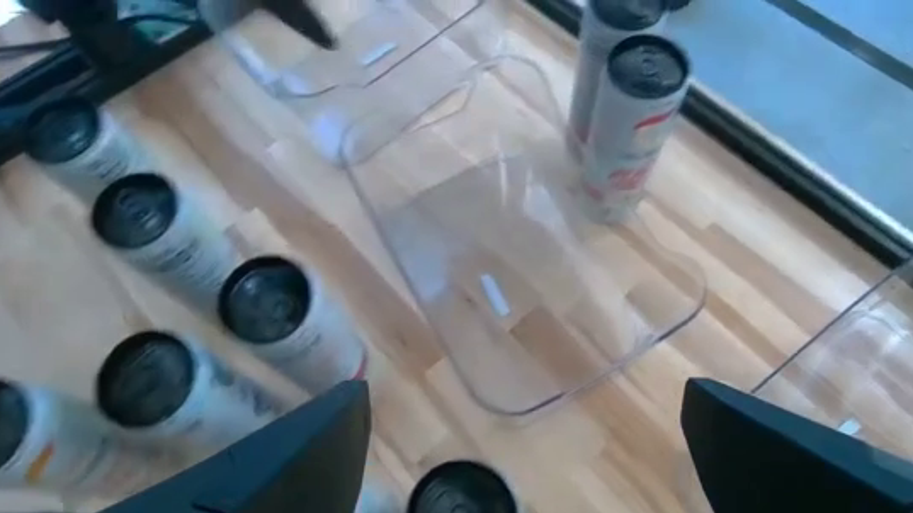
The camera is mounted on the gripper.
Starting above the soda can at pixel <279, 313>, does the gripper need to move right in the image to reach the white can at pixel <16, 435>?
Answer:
No.
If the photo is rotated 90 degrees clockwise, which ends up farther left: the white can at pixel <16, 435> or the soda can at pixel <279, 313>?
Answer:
The white can.
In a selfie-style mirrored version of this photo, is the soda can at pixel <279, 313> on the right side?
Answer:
Yes.
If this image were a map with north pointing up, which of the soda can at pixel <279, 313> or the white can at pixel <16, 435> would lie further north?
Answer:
The soda can.
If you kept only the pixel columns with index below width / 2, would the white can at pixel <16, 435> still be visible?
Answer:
Yes.
